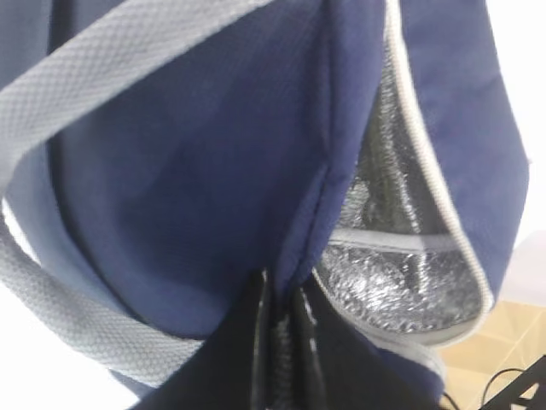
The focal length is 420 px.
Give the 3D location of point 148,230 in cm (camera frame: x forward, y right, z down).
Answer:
(12.5, -3.7, 1.2)

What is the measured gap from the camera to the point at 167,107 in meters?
0.12

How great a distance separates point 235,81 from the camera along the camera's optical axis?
0.378 ft

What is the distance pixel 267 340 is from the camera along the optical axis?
96 millimetres

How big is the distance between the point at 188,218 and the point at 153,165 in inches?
0.72

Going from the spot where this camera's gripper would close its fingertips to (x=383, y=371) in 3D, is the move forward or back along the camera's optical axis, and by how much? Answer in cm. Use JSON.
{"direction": "back", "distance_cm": 4.9}

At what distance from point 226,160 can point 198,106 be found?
17 millimetres

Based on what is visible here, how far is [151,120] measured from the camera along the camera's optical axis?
0.391ft

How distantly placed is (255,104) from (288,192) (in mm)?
26

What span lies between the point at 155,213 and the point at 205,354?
57mm

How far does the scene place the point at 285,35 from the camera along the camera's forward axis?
0.11m

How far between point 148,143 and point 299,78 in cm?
4.6

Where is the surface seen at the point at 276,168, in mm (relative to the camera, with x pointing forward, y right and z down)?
(120, 1, -6)

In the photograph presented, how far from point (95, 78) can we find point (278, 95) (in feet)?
0.15

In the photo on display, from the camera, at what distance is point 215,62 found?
11.3 cm

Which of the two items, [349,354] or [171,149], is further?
[171,149]

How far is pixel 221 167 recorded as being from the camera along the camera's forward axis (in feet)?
0.40

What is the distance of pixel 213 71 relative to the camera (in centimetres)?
11.4

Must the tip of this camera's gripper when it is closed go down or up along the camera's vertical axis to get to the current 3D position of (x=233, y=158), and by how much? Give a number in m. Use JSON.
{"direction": "up", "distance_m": 0.041}

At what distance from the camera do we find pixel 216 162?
12.2cm

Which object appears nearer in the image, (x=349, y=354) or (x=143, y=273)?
(x=349, y=354)

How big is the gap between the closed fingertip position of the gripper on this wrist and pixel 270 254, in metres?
0.01

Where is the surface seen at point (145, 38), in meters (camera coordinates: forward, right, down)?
(0.105, -0.032, -0.038)

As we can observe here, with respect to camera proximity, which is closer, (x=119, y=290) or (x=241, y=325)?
(x=241, y=325)

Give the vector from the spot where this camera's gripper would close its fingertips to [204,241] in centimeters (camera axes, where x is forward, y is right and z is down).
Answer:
(0.4, -2.3, -1.7)
